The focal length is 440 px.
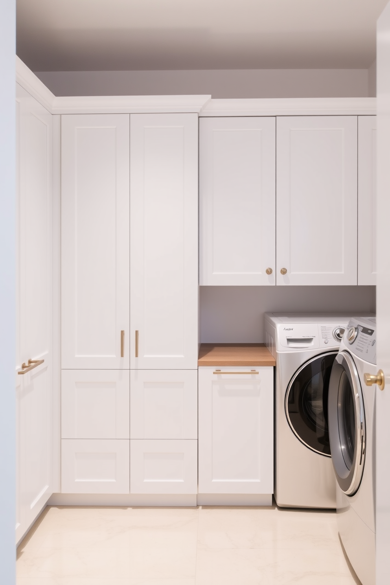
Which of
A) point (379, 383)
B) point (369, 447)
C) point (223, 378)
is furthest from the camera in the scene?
point (223, 378)

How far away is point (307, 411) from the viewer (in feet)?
7.69

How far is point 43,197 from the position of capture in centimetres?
229

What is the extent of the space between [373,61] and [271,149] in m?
1.00

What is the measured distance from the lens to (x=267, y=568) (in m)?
1.94

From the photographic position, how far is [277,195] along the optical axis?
251 cm

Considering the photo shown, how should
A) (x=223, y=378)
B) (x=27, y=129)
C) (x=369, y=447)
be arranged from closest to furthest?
(x=369, y=447)
(x=27, y=129)
(x=223, y=378)

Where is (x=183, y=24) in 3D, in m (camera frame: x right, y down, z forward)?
(-0.06, -1.43, 2.32)

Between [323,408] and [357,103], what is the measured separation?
171cm

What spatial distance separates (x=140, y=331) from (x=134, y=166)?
2.98ft

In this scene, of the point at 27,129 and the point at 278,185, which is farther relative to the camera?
the point at 278,185

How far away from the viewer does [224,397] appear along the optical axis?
2.43m

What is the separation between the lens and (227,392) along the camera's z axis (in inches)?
95.4

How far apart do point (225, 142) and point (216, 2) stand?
0.67 metres

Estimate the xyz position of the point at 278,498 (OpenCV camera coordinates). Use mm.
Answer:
(460, 1129, 2395)

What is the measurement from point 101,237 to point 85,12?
114 centimetres

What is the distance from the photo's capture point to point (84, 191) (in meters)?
2.41

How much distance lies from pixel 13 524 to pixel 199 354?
67.3 inches

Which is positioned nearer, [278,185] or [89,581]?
[89,581]

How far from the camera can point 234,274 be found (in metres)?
2.53

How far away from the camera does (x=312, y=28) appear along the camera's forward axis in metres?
2.38

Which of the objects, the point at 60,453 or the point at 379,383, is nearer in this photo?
the point at 379,383

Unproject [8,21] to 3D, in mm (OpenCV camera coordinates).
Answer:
(-381, -554, 893)
